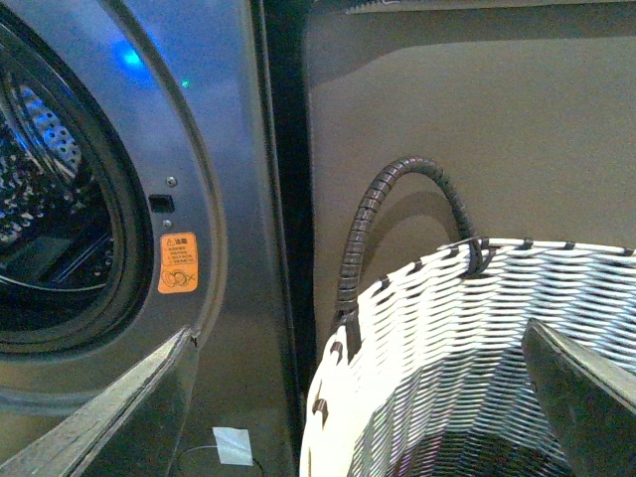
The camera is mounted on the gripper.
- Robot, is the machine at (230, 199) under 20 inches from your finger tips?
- yes
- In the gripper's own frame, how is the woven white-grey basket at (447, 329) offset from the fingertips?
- 4.0 inches to the right, 6.5 inches down and 7.2 inches forward
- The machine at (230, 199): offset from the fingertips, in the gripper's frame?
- 3.0 inches to the left, 2.1 inches down and 7.9 inches forward
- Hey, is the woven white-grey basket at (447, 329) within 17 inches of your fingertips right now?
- yes
